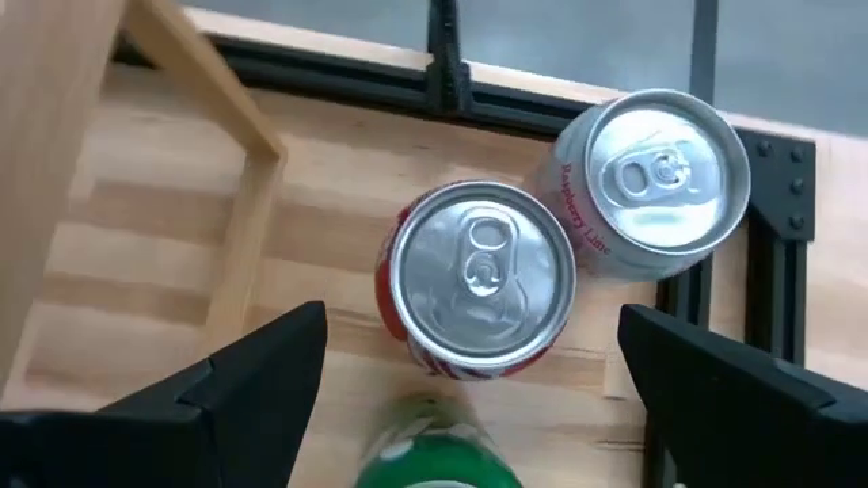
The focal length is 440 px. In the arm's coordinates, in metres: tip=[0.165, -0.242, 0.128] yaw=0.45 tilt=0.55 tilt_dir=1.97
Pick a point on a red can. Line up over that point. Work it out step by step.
Red can: at (474, 277)
Where the gripper would land: (477, 319)
Offset right in the image ≈ -0.001 m
Offset up in the image ≈ 0.013 m
Image right, in the arm's axes = (cos(yaw), sin(yaw)) = (cos(0.45), sin(0.45)) = (0.900, 0.435)
Image up, in the arm's axes = (-sin(yaw), cos(yaw)) = (-0.435, 0.900)
Move = offset right · image right + offset up · image up = -0.001 · (0.900, 0.435) + 0.013 · (-0.435, 0.900) = (-0.007, 0.011) m
Target = tip + move = (0.165, -0.242) + (-0.007, 0.011) = (0.158, -0.231) m
Distance to move = √((-0.007)² + 0.011²) = 0.013 m
Lined up to begin with (within 0.02 m)? 0.013 < 0.02, so yes
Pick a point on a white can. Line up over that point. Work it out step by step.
White can: at (651, 176)
Where the gripper would land: (477, 319)
Offset right in the image ≈ 0.056 m
Offset up in the image ≈ 0.044 m
Image right, in the arm's axes = (cos(yaw), sin(yaw)) = (cos(0.45), sin(0.45)) = (0.900, 0.435)
Image up, in the arm's axes = (-sin(yaw), cos(yaw)) = (-0.435, 0.900)
Move = offset right · image right + offset up · image up = 0.056 · (0.900, 0.435) + 0.044 · (-0.435, 0.900) = (0.031, 0.064) m
Target = tip + move = (0.165, -0.242) + (0.031, 0.064) = (0.196, -0.178) m
Distance to move = √(0.031² + 0.064²) = 0.071 m
Lined up to begin with (within 0.02 m)? 0.071 ≥ 0.02, so no
